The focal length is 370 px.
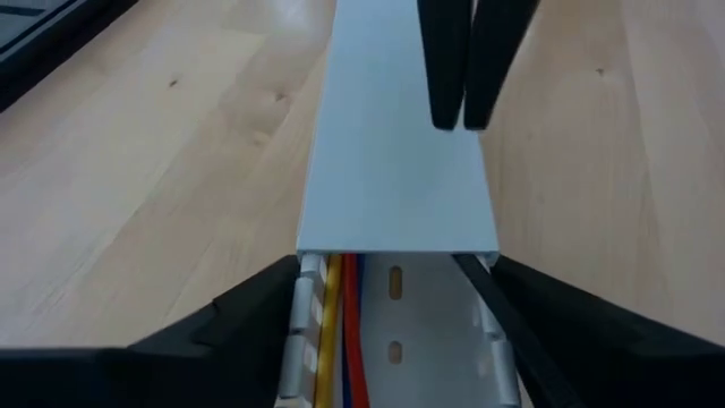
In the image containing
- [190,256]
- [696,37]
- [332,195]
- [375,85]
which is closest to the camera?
[332,195]

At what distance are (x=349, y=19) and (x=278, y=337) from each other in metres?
0.120

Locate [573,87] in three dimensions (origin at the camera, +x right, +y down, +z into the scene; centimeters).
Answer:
(10.7, -6.1, 18.7)

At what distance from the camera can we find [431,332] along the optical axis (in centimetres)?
12.1

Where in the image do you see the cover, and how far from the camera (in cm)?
(395, 147), 10.7 cm

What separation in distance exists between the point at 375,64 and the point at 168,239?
0.109 m

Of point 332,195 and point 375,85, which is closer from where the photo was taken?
point 332,195

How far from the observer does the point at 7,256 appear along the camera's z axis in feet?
0.496

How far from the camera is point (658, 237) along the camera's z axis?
5.40 inches

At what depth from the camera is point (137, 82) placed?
0.703ft

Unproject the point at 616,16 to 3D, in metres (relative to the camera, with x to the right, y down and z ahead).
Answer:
(0.152, -0.115, 0.219)

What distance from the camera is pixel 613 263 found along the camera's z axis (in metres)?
0.133

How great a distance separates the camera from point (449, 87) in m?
0.072

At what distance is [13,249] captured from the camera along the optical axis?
0.153 meters

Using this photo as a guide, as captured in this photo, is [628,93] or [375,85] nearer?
[375,85]

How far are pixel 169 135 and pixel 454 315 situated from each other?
0.162 meters

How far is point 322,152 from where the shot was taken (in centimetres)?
10.8

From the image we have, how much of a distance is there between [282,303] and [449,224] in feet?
0.148
